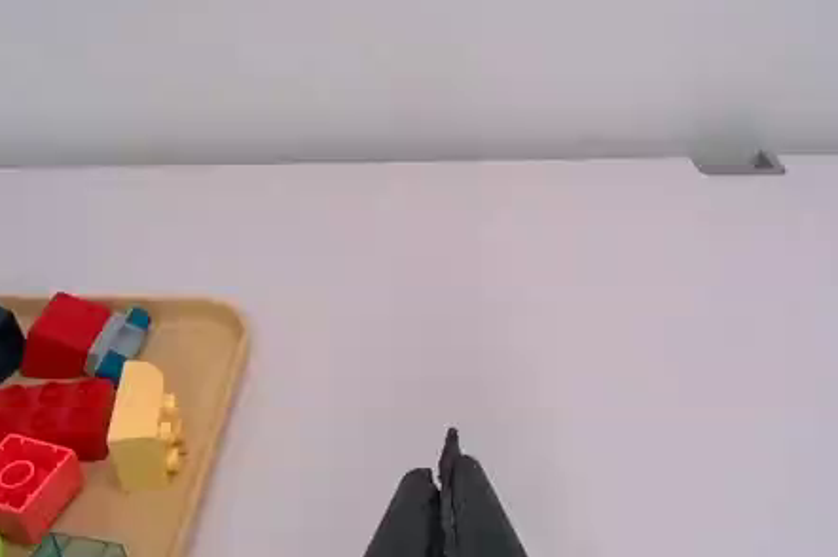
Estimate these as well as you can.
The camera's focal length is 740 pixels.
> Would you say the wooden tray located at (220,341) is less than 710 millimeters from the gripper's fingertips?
yes
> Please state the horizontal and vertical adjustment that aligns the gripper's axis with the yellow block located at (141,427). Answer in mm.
Move 121 millimeters left and 131 millimeters down.
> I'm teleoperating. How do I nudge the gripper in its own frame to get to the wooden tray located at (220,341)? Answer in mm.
You'd move 115 millimeters left, 152 millimeters down and 256 millimeters forward.
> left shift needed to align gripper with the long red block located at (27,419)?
yes
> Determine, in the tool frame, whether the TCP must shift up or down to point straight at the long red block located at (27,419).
It's down in the gripper's frame.
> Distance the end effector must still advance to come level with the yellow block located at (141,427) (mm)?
164 millimeters in the pointing direction.
